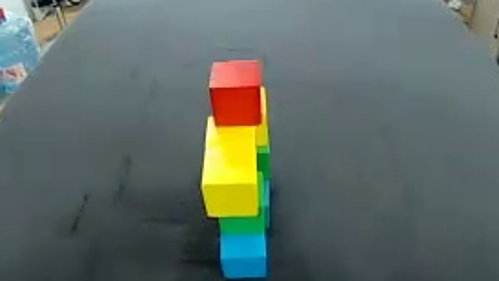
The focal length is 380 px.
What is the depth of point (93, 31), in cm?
56.7
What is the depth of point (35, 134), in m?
0.408
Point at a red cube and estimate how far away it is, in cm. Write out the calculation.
Position in the image: (237, 81)
Edges: (210, 93), (259, 93)
Size in the image = 259 - 210 = 49 px
True size ~ 2.9 cm
Distance from the camera = focal length * true size / size in the image = 380 * 2.9 / 49 = 22.5 cm
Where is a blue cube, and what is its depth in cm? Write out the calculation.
Position in the image: (241, 250)
Edges: (221, 255), (266, 255)
Size in the image = 266 - 221 = 45 px
True size ~ 3.0 cm
Distance from the camera = focal length * true size / size in the image = 380 * 3.0 / 45 = 25.3 cm
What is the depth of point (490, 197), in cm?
28.6
